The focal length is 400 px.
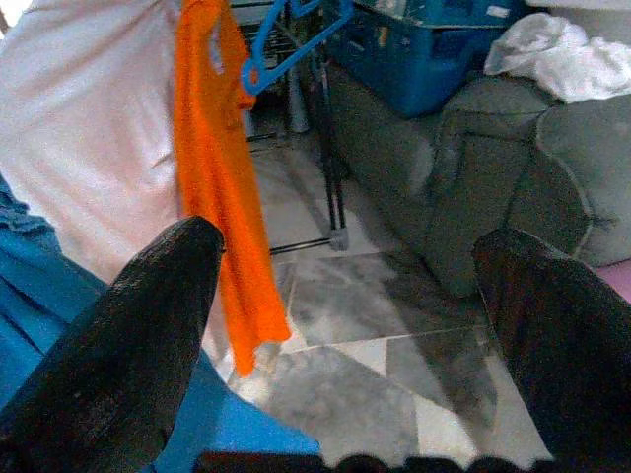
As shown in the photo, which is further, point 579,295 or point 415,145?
point 415,145

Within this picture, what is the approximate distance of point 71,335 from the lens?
0.197 feet

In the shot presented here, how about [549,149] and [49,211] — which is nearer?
[49,211]

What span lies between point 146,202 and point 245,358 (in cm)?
28.7

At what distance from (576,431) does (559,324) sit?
18 millimetres

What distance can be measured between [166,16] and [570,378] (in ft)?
2.231

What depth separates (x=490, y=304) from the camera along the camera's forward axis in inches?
3.85

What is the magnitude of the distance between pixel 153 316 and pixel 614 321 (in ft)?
0.247

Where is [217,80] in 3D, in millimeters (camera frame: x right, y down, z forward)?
(-134, -198, 518)

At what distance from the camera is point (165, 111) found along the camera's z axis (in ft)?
1.978

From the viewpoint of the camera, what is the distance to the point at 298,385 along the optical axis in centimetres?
89.0

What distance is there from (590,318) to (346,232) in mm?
1103

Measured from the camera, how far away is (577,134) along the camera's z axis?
56.9cm

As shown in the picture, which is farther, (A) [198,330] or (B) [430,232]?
(B) [430,232]

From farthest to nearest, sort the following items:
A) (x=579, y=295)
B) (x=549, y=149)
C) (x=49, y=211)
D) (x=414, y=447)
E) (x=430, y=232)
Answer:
(x=430, y=232), (x=414, y=447), (x=549, y=149), (x=49, y=211), (x=579, y=295)

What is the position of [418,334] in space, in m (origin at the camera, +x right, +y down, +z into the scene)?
(0.242, 0.251, 0.974)

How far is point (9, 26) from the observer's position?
423mm

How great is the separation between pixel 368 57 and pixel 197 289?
1.005 m

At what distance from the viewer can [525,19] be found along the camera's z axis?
2.329 feet

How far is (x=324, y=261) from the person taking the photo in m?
1.186

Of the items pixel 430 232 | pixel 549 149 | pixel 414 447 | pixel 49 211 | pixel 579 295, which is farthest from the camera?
pixel 430 232

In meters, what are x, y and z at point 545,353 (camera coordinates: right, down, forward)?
(0.043, 0.023, 0.075)

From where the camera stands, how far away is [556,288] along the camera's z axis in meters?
0.073
